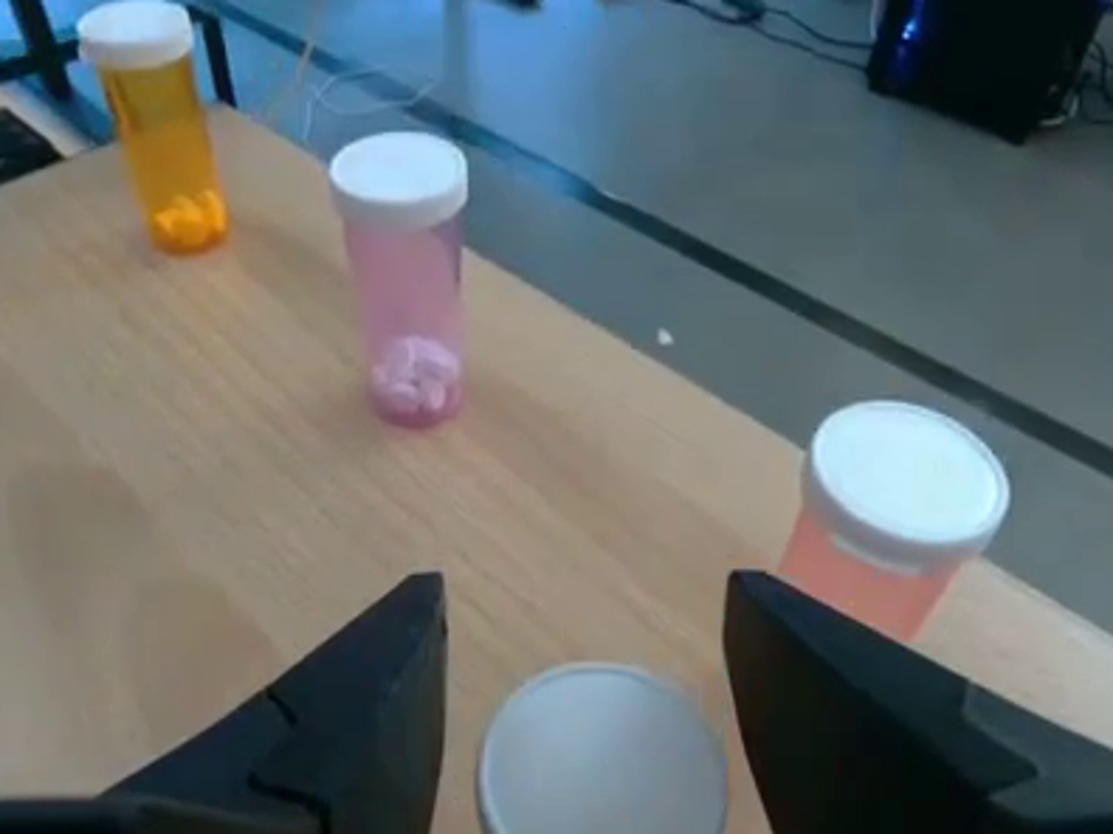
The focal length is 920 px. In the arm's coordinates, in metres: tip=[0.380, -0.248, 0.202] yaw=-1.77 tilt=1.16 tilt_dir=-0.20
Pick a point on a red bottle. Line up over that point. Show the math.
Red bottle: pixel (601, 807)
Where the gripper would land: (577, 823)
Offset right in the image ≈ -0.002 m
Offset up in the image ≈ -0.025 m
Image right, in the arm's axes = (cos(yaw), sin(yaw)) = (cos(-1.77), sin(-1.77)) = (-0.198, -0.980)
Image up, in the arm's axes = (-sin(yaw), cos(yaw)) = (0.980, -0.198)
Move = offset right × image right + offset up × image up = -0.002 × (-0.198, -0.980) + (-0.025) × (0.980, -0.198) = (-0.024, 0.007) m
Target = tip + move = (0.380, -0.248) + (-0.024, 0.007) = (0.356, -0.241) m
Distance to move = √((-0.024)² + 0.007²) = 0.025 m
Lined up to begin with (within 0.02 m)? 0.025 ≥ 0.02, so no
